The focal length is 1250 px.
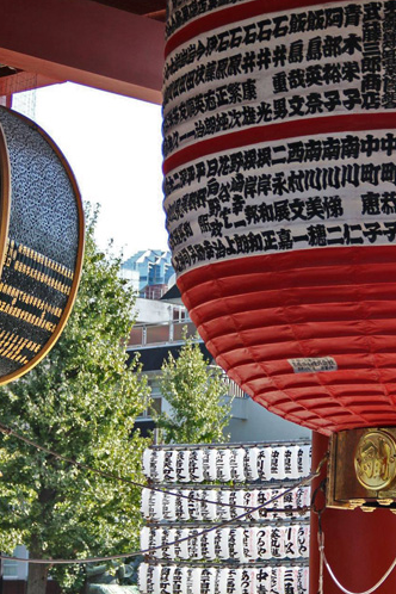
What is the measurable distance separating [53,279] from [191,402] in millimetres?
18650

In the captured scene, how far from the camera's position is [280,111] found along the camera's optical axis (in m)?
2.16

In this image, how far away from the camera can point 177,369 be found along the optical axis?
75.4 ft

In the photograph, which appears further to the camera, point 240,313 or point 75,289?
point 75,289

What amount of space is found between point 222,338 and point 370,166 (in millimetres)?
525

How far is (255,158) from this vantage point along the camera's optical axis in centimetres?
220

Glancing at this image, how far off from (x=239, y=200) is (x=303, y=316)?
235 millimetres

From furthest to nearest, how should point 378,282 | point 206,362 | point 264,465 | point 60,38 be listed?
point 206,362, point 264,465, point 60,38, point 378,282

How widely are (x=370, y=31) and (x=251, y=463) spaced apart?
483 inches

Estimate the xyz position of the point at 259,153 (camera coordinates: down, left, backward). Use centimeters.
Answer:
(-25, -11, -219)

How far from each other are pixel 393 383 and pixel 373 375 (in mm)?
42

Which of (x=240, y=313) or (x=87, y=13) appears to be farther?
(x=87, y=13)

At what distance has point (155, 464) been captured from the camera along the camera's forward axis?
47.8 ft

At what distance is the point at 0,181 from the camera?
3.65 m

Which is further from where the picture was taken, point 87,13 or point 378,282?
point 87,13

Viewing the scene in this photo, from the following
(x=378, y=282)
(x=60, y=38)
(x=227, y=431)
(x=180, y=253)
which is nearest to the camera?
(x=378, y=282)

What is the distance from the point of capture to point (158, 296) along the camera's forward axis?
38.1 meters

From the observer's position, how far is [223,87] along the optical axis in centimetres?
227

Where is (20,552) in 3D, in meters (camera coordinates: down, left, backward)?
(5.68, 3.93, -27.76)

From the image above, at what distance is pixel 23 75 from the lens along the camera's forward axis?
219 inches

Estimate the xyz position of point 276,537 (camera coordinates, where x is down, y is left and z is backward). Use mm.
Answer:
(2644, -860, -13745)

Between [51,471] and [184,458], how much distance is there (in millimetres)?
5544

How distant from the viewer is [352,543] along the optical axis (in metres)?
3.63
